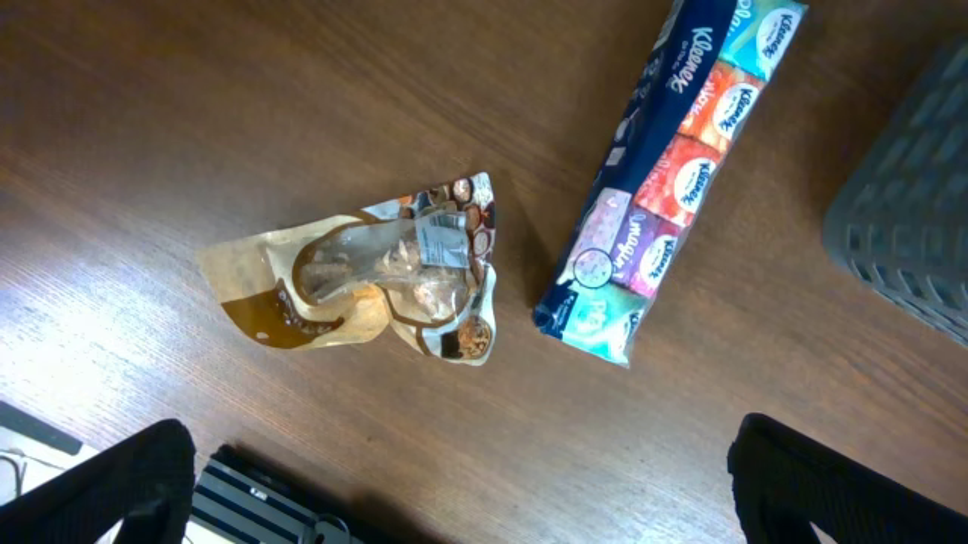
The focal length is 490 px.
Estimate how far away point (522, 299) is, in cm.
39.5
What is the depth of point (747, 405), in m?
0.406
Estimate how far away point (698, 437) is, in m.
0.411
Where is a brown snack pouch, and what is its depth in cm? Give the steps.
Pixel: (371, 269)
Edges: (245, 332), (491, 266)
Size in the image = √((491 − 245)² + (332 − 266)²) = 255 px
Actual size ≈ 17.6 cm
Distance from the camera = focal length × actual size / size in the image = 490 × 17.6 / 255 = 33.8 cm
